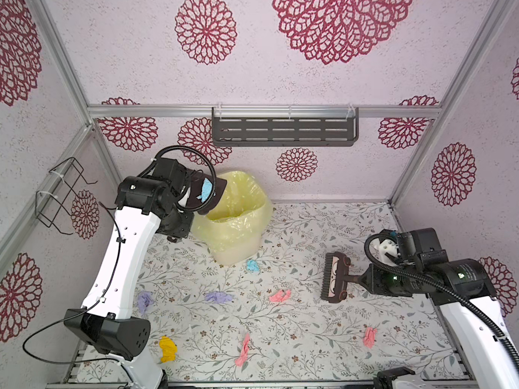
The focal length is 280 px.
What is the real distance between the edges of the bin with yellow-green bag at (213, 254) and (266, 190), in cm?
26.0
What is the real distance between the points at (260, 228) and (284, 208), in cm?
39.5
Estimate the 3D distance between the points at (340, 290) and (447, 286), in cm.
36.7
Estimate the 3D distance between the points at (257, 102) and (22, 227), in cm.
75.2
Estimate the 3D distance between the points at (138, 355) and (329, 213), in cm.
93.2
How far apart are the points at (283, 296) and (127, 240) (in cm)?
60.9
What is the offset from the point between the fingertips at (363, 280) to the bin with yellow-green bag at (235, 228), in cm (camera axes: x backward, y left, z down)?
-10.1, 33.0, -13.1
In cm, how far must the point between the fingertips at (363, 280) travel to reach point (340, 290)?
10.0
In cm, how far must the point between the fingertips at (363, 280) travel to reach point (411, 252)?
19.9
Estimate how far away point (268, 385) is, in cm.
79.1
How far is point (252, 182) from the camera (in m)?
0.933
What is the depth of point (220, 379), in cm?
79.6
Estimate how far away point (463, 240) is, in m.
0.896
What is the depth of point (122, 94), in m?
0.909
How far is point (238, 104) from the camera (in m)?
0.931
